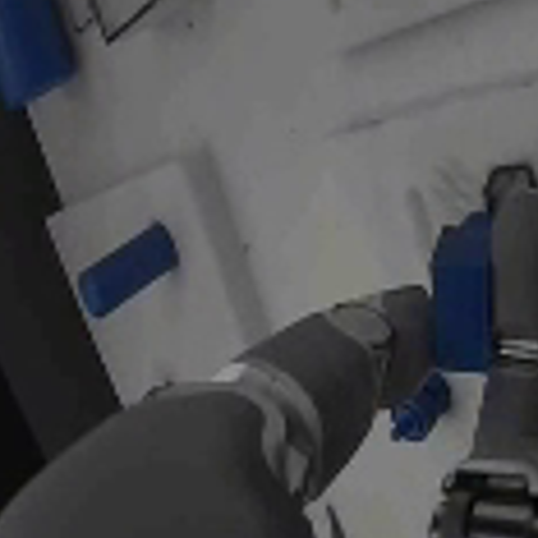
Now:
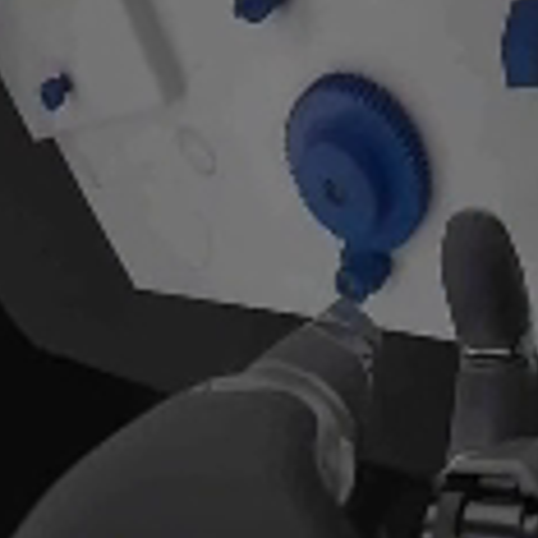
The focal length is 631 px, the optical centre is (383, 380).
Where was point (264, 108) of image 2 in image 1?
[405, 500]
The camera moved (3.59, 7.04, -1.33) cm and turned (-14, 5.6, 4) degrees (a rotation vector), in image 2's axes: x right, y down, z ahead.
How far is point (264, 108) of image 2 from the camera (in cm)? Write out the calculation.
In image 1: (405, 500)
Lens distortion: too large to triangulate
Estimated depth ≈ 25.6 cm
